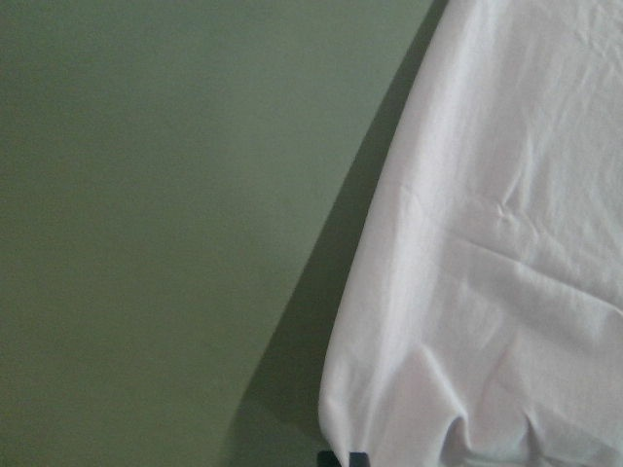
How far does the camera sit from the spot at 329,32? 0.204 m
Say the depth of the spot at 450,97. 0.204 m
Depth estimate for the spot at 48,61, please. 0.193 m
If I drew a straight line from the spot at 450,97 to the spot at 46,249, how long would it be? 0.185 m
is the camera less than 0.08 m away from the spot at 284,371
Write 1 for yes and 0 for no. 0
So how far away from us is the spot at 475,312 in this picture? 0.193 m
Between the spot at 475,312 and the spot at 284,371, how far is it? 0.084 m
How far does the camera sit from the spot at 550,413? 0.188 m
